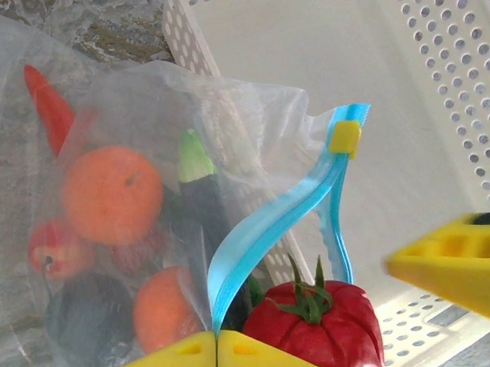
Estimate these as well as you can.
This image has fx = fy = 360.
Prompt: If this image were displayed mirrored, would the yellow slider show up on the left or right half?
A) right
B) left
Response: B

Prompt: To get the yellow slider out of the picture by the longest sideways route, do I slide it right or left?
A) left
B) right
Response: A

